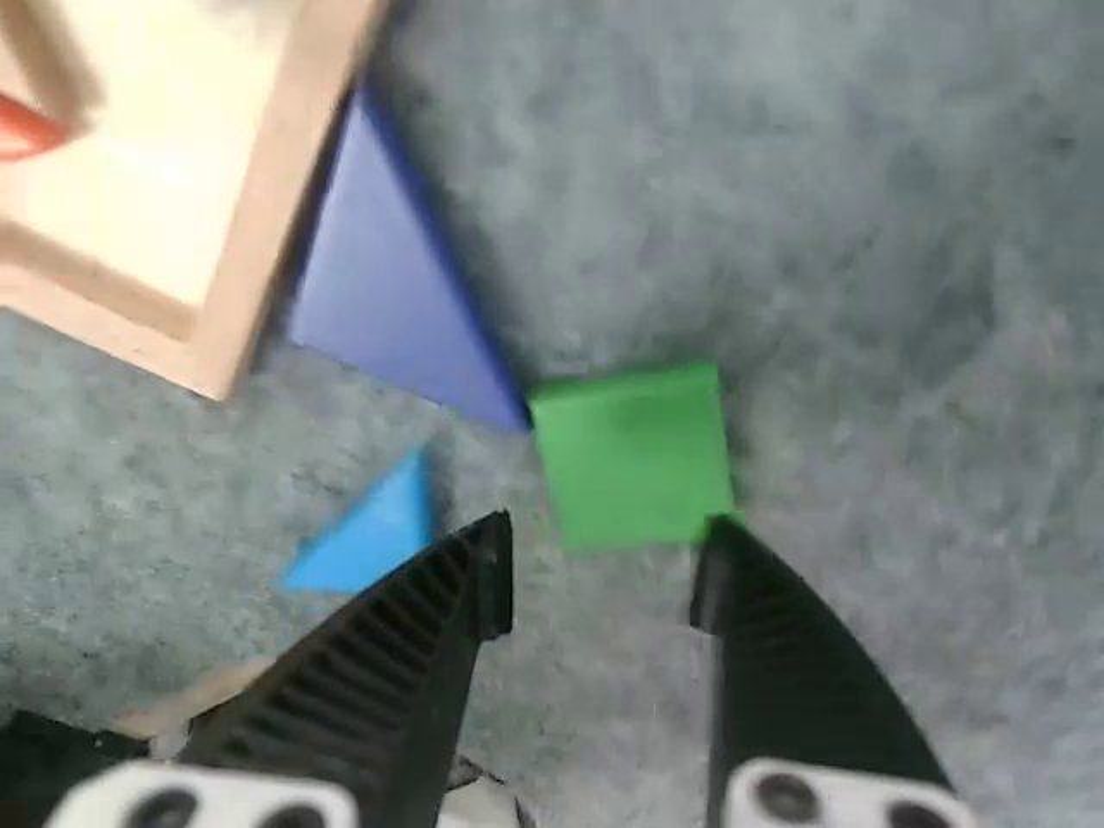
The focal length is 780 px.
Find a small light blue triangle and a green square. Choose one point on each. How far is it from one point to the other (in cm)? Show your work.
Small light blue triangle: at (385, 530), depth: about 16.1 cm
Green square: at (633, 449), depth: about 14.7 cm
Offset in the image plane: about 5.2 cm
Depth offset = 16.1 - 14.7 = 1.4 cm
Total distance = sqrt(offset in the image plane^2 + depth offset^2) = sqrt(5.2^2 + 1.4^2) = 5.4 cm
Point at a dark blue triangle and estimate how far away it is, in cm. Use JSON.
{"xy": [385, 306], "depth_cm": 13.7}
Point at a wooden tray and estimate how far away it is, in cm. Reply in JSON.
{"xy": [144, 232], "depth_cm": 13.9}
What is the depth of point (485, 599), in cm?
11.4
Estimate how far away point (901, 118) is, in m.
0.13
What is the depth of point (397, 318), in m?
0.14
